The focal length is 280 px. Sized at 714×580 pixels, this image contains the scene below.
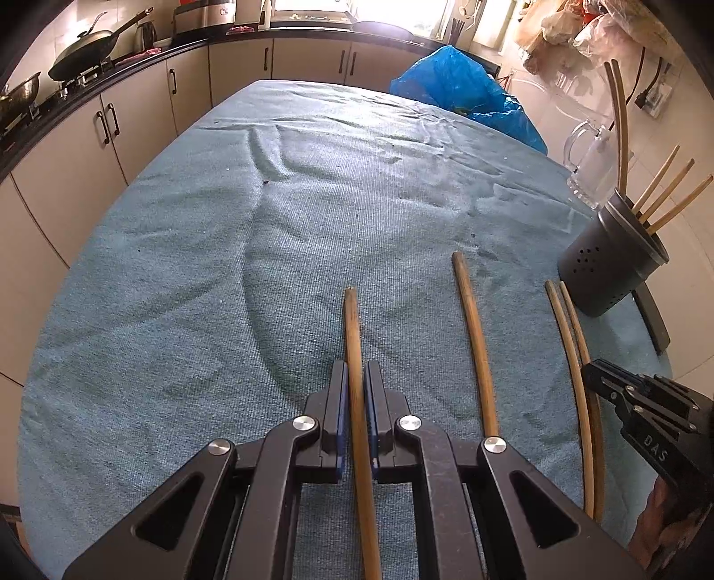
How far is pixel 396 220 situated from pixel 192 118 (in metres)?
1.408

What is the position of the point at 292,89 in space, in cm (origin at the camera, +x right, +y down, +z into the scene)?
(-9.7, -32.5, 32.8)

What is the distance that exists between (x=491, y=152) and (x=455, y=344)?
12.77 inches

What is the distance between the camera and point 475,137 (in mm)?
340

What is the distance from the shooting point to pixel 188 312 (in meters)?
0.127

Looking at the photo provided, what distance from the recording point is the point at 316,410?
8.8 cm

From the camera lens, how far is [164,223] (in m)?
0.155

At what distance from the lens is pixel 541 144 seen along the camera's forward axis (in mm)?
531

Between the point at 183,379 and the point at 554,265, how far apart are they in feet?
0.986

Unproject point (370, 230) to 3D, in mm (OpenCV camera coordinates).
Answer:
(10, -46, 182)

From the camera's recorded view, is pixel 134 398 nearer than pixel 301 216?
Yes

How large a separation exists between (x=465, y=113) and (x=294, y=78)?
0.916 metres

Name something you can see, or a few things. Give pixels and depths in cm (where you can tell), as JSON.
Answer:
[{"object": "blue bag", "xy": [460, 89], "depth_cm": 53.5}, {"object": "glass jug", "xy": [589, 165]}, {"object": "blue cloth", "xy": [223, 268], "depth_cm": 14.6}]

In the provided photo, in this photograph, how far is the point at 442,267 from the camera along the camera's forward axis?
6.96 inches

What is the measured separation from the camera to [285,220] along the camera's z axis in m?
0.173

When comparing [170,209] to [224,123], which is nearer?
[170,209]

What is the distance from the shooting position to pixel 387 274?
0.165m

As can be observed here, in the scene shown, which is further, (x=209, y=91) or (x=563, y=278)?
(x=209, y=91)
